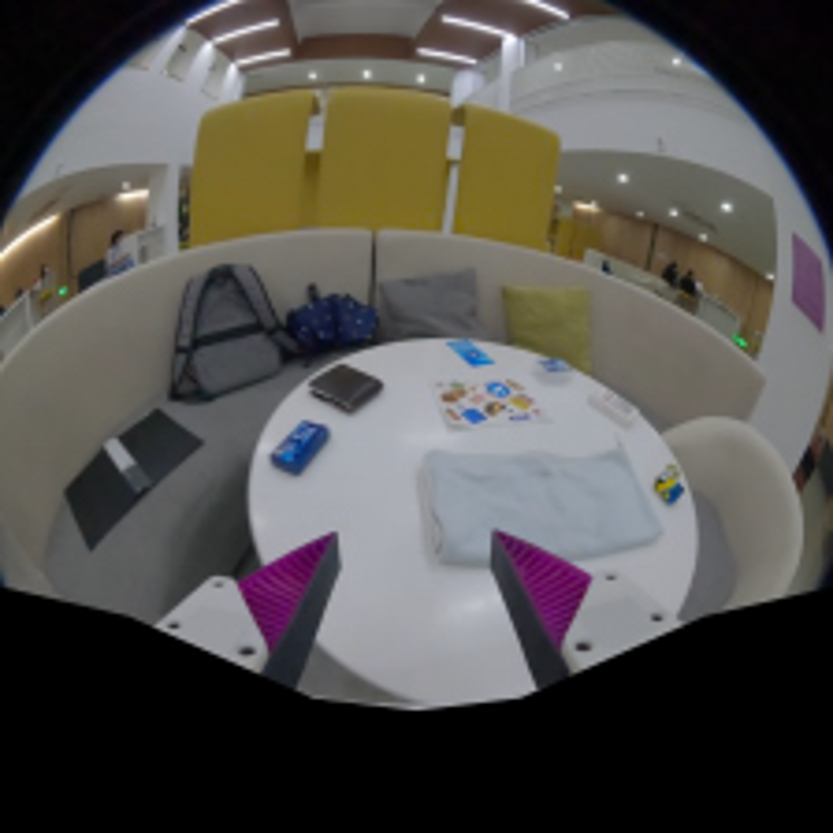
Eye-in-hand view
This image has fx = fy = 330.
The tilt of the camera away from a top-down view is 53 degrees.
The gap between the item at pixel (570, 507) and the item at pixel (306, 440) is 16 cm.
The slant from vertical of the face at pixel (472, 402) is 89 degrees.
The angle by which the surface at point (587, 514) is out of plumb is 88 degrees.
